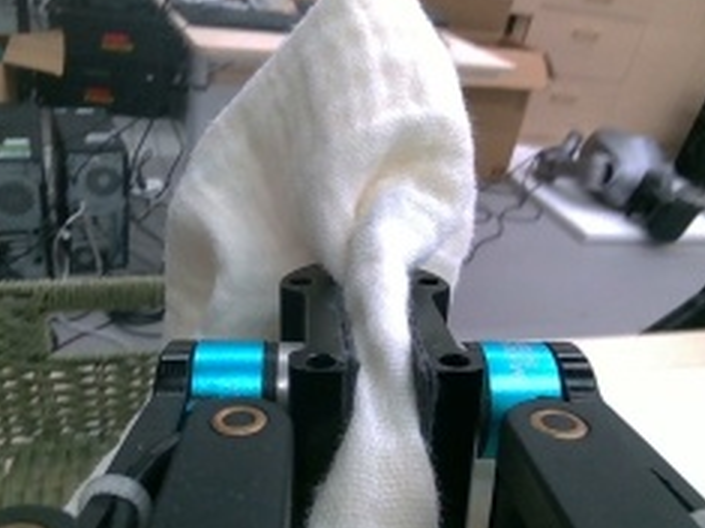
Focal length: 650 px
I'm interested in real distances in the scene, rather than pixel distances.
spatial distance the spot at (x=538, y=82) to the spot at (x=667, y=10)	0.98 m.
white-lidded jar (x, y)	Not in the image.
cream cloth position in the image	(x=361, y=199)
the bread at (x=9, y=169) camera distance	No bread in this image.
